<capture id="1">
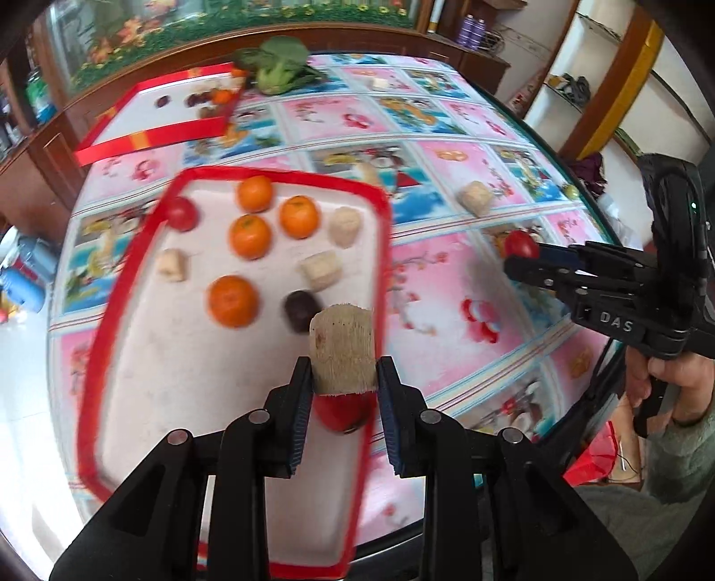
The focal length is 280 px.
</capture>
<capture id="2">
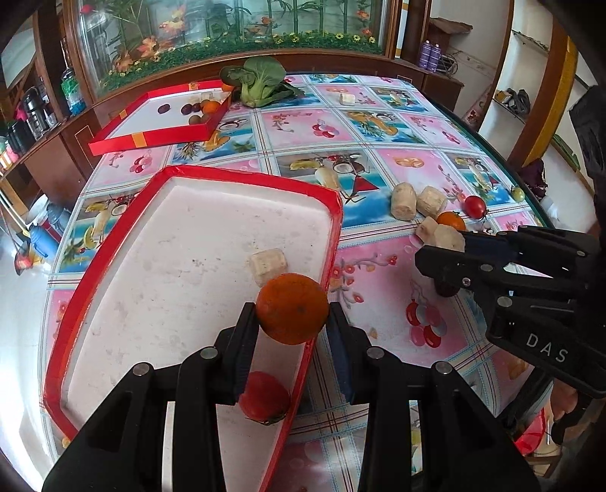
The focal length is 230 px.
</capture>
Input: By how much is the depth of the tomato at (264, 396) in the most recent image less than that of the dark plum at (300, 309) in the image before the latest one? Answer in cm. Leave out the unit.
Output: 6.0
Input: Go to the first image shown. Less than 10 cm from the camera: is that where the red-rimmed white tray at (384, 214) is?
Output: No.
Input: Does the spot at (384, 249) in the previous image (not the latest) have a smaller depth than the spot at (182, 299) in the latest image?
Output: No.
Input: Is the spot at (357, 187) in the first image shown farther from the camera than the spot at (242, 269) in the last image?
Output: Yes.
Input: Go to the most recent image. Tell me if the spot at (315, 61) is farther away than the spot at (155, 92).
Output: Yes.
